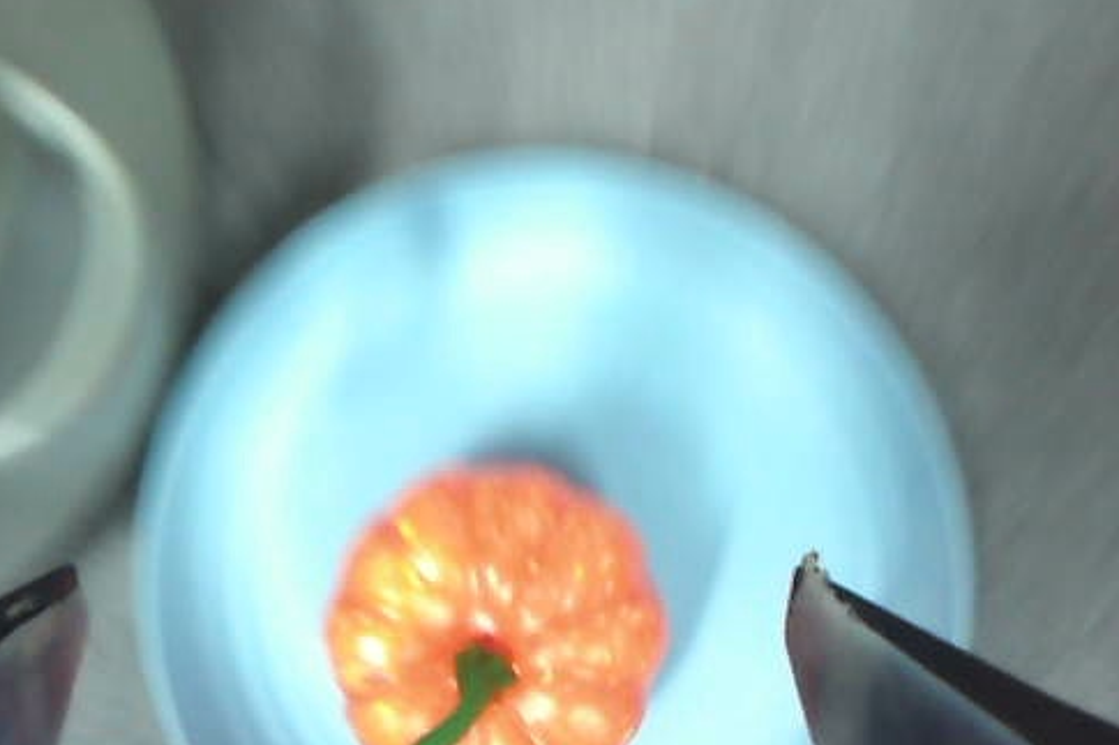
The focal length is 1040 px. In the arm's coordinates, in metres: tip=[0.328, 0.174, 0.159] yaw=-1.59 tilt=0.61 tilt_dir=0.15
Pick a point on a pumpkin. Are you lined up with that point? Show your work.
Pumpkin: pixel (492, 628)
Where the gripper would land if lowered straight down: (484, 611)
Gap right in the image ≈ 0.001 m
Gap up in the image ≈ -0.003 m
Image right, in the arm's axes = (cos(yaw), sin(yaw)) = (cos(-1.59), sin(-1.59)) = (-0.019, -1.000)
Image up, in the arm's axes = (-sin(yaw), cos(yaw)) = (1.000, -0.019)
Move = gap right × image right + gap up × image up = 0.001 × (-0.019, -1.000) + (-0.003) × (1.000, -0.019) = (-0.003, -0.001) m
Goal = tip + move = (0.328, 0.174) + (-0.003, -0.001) = (0.325, 0.173) m
Distance to move = √((-0.003)² + (-0.001)²) = 0.003 m
Lined up (within 0.02 m)? 0.003 < 0.02, so yes
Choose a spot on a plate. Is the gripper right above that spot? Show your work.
Plate: pixel (605, 305)
Where the gripper would land if lowered straight down: (484, 611)
Gap right in the image ≈ 0.029 m
Gap up in the image ≈ 0.084 m
Image right, in the arm's axes = (cos(yaw), sin(yaw)) = (cos(-1.59), sin(-1.59)) = (-0.019, -1.000)
Image up, in the arm's axes = (-sin(yaw), cos(yaw)) = (1.000, -0.019)
Move = gap right × image right + gap up × image up = 0.029 × (-0.019, -1.000) + 0.084 × (1.000, -0.019) = (0.083, -0.031) m
Goal = tip + move = (0.328, 0.174) + (0.083, -0.031) = (0.411, 0.143) m
Distance to move = √(0.083² + (-0.031)²) = 0.089 m
Lined up (within 0.02 m)? 0.089 ≥ 0.02, so no
